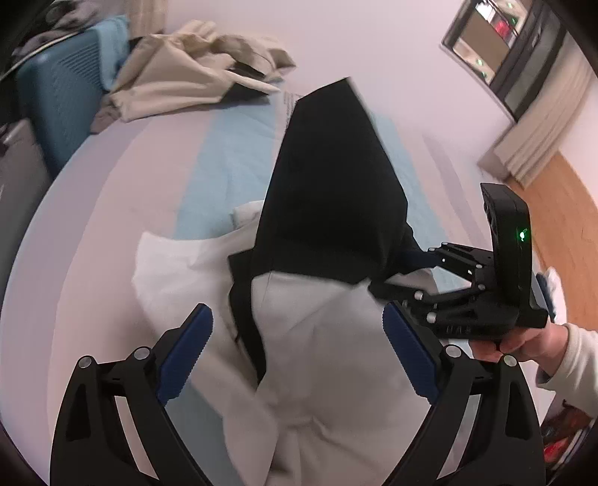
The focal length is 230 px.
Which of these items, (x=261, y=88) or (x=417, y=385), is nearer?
(x=417, y=385)

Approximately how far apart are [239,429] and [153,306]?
15.7 cm

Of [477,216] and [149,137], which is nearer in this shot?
[149,137]

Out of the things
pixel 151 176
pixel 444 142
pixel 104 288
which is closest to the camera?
pixel 104 288

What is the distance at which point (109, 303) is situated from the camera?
18.9cm

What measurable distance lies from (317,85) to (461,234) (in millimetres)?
654

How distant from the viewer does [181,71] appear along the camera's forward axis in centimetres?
33.6

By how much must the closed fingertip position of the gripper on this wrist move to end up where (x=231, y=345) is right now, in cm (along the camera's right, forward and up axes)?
(-6.6, 7.9, -6.7)

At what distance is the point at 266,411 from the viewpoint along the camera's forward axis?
0.176m

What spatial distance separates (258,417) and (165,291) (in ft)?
0.542

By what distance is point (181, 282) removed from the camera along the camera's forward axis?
234 mm

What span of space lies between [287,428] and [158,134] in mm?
516

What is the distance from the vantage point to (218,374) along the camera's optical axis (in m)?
0.189

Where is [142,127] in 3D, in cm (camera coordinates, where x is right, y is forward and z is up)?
(-32.7, 36.0, 25.0)

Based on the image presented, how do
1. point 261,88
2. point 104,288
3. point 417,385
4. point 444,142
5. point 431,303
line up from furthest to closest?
point 444,142, point 261,88, point 104,288, point 431,303, point 417,385

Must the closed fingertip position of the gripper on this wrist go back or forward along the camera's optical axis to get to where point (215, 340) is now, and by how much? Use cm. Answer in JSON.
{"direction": "forward", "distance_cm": 7.7}

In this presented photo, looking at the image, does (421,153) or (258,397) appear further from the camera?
(421,153)

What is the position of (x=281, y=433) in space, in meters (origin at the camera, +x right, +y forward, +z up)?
(-0.014, 0.167, -0.183)

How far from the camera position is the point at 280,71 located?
1.774ft

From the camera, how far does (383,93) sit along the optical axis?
0.673 meters

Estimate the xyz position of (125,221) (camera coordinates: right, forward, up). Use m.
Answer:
(-0.235, 0.250, 0.033)

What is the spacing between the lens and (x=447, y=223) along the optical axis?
1.600ft

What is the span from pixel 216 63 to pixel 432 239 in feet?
2.207

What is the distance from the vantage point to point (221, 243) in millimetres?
274

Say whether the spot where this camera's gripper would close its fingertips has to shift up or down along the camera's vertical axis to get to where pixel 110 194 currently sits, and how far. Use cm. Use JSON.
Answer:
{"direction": "up", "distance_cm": 11.2}

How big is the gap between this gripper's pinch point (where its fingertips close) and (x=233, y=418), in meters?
0.152

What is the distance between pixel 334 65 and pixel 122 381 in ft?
2.824
